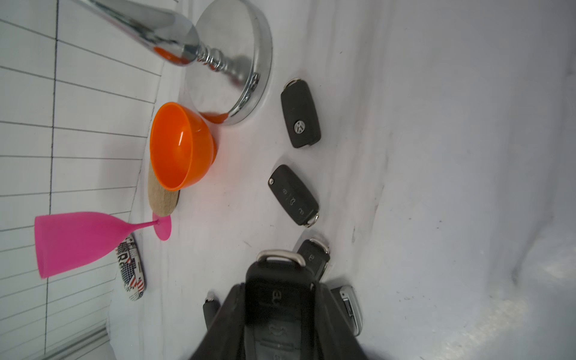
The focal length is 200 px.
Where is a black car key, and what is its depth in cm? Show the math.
Position in the image: (298, 109)
Opposite edges: (291, 80), (307, 144)
Size in pixels = sqrt((307 - 291)**2 + (144 - 80)**2) = 66 px
Real size ~ 6.8 cm
Depth = focal length * real size / size in pixels = 200 * 6.8 / 66 = 20.6 cm
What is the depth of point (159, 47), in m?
0.199
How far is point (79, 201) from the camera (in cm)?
44.0
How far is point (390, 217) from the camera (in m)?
0.181
